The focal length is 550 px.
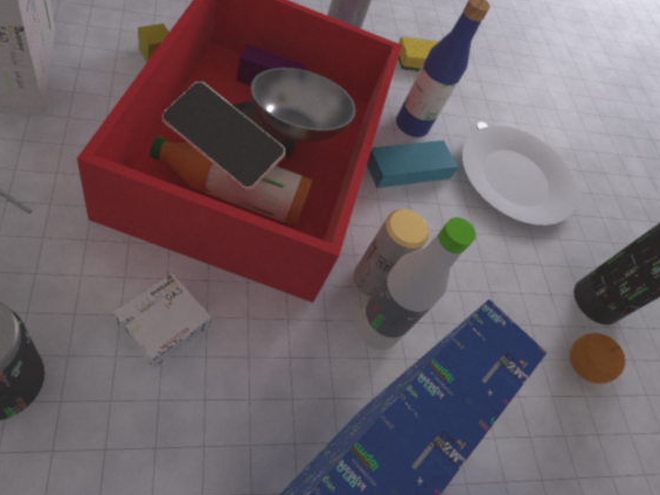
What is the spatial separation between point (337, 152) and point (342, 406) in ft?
1.266

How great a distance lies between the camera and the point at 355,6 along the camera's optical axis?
91.9 cm

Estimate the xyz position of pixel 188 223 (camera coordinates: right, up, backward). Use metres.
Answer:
(-0.162, 0.027, -0.620)

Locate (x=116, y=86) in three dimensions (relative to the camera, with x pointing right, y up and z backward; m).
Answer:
(-0.315, 0.237, -0.793)

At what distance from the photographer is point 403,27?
3.459 feet

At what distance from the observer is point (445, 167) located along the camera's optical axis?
2.762ft

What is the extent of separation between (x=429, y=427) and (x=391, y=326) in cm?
29.8

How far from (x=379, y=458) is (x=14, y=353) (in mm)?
337

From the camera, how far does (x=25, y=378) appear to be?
0.501 metres

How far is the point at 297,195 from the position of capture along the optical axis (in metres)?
0.694

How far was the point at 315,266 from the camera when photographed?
2.053 ft

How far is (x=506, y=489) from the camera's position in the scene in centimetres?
63.8

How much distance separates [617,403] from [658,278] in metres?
0.175

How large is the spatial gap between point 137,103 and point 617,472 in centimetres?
74.0

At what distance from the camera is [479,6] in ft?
2.376

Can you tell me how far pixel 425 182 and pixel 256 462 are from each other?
1.594 ft

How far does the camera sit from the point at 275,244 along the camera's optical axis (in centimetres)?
61.0

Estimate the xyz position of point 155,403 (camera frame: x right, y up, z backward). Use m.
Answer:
(-0.187, -0.167, -0.583)
